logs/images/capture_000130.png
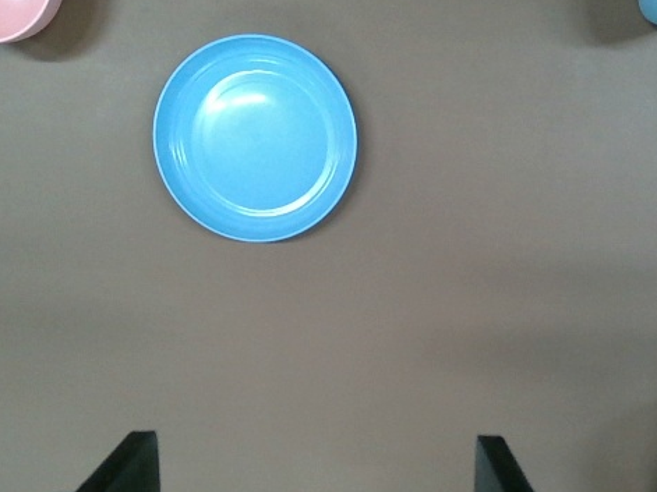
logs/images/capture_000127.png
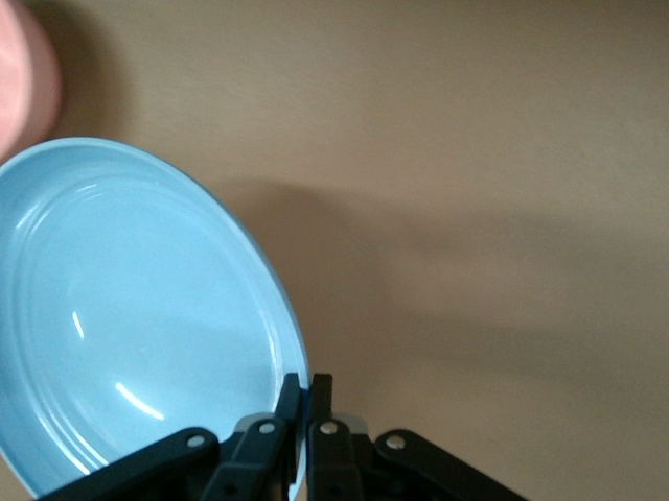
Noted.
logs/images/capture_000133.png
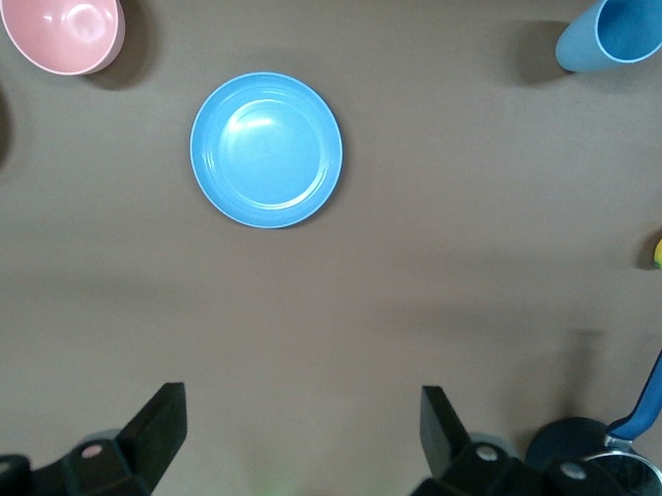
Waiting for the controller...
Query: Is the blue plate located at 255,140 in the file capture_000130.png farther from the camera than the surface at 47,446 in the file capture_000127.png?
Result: Yep
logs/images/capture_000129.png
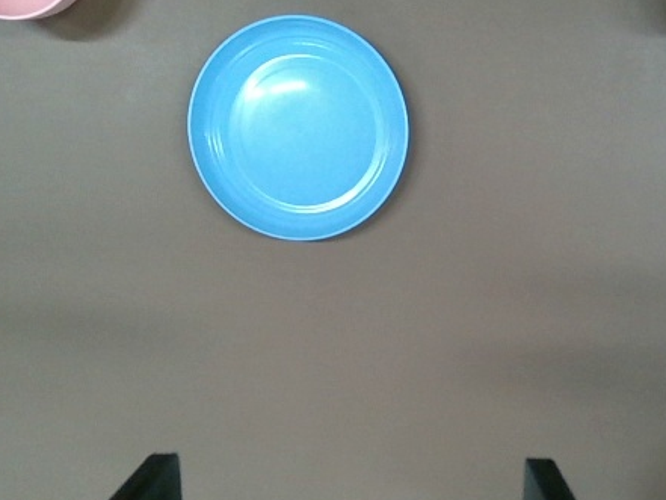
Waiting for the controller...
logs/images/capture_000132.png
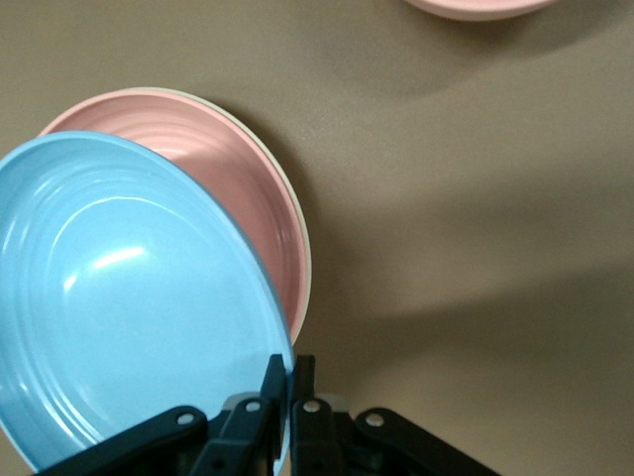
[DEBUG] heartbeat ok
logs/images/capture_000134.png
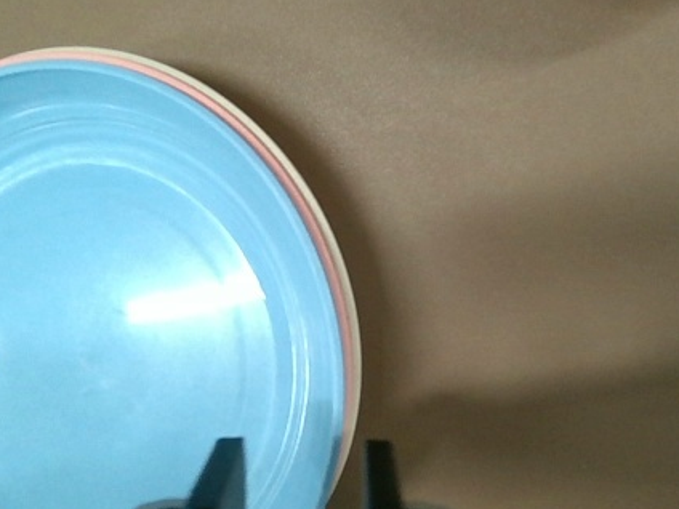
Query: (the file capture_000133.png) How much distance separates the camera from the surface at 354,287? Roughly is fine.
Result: 58 cm
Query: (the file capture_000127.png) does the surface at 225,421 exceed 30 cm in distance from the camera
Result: Nope
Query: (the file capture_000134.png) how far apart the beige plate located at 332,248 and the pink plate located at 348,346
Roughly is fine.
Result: 3 cm
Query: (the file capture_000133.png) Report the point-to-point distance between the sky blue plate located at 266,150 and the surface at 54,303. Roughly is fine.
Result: 40 cm
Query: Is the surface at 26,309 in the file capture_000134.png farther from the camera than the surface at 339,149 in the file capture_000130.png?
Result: Nope
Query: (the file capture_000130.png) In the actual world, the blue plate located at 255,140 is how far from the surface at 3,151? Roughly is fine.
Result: 27 cm
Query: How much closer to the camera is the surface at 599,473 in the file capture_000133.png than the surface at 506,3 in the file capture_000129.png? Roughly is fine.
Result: 42 cm
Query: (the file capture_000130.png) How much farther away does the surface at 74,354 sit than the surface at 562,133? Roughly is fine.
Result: 8 cm
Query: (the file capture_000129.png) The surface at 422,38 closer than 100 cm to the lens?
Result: Yep
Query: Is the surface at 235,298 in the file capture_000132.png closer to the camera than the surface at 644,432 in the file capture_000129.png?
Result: Yep
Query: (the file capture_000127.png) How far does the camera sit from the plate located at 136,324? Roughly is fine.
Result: 17 cm
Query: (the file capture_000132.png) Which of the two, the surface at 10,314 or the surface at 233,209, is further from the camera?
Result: The surface at 233,209
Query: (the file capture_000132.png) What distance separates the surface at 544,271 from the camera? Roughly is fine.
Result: 21 cm
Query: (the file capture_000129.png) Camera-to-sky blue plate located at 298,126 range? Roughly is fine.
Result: 55 cm
